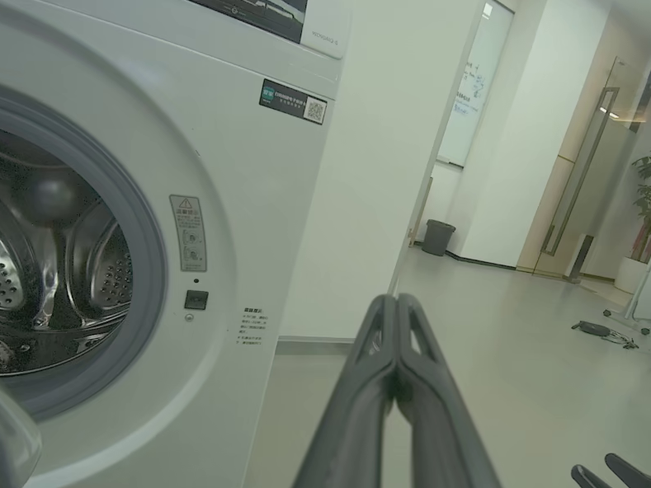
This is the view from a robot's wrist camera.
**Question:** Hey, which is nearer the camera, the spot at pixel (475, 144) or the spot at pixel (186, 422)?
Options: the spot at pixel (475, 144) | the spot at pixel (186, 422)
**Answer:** the spot at pixel (186, 422)

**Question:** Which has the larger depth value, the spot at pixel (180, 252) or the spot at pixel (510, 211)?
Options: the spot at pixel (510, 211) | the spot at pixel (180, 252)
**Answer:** the spot at pixel (510, 211)

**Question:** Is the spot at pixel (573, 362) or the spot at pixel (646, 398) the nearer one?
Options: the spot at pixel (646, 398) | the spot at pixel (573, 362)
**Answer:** the spot at pixel (646, 398)

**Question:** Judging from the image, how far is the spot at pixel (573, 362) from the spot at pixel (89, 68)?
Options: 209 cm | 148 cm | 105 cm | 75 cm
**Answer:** 209 cm

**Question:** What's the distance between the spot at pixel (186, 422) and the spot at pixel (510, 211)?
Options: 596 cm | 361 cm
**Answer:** 361 cm

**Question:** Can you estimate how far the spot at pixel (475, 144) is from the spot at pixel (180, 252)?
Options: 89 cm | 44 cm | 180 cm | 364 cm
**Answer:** 364 cm

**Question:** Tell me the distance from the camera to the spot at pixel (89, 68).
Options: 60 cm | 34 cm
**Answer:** 34 cm

